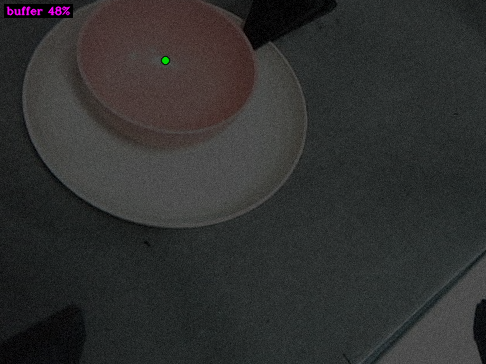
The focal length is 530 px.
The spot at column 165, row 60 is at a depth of 427 millimeters.
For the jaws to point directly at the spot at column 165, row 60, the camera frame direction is up.
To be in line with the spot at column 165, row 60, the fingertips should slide 95 millimeters to the left.
